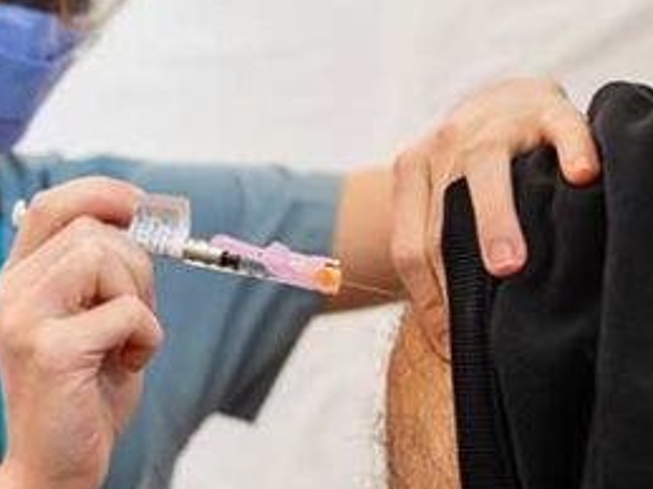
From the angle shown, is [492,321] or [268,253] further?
[268,253]

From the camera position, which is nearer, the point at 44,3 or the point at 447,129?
the point at 447,129

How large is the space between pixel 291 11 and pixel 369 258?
27.6 inches

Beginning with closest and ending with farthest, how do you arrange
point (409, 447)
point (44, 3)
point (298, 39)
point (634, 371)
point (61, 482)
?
point (634, 371), point (409, 447), point (61, 482), point (44, 3), point (298, 39)

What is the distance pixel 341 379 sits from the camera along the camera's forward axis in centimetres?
225

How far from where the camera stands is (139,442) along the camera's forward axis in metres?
1.63

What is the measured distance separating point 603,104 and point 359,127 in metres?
1.39

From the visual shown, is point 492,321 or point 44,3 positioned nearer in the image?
point 492,321

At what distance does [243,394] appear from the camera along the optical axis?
68.3 inches

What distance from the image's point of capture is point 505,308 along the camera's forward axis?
0.87 metres

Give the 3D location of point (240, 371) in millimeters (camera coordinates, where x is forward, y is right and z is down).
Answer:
(1707, -81, 121)

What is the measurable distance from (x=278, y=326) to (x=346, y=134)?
643 mm

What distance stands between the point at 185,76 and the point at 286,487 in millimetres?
543

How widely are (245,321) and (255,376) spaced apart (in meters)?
0.07

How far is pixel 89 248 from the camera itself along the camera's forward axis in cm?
114

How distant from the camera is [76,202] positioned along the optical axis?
3.88 feet

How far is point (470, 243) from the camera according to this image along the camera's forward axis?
36.1 inches

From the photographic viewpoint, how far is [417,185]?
1093 millimetres

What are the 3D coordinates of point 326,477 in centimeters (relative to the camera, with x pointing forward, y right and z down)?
(226, 0, 29)

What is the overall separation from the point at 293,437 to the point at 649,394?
1.50 m

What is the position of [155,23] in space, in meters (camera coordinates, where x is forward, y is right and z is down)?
(2.31, -0.22, -0.29)

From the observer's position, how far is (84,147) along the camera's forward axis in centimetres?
231

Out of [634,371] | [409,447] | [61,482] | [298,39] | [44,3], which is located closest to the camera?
[634,371]
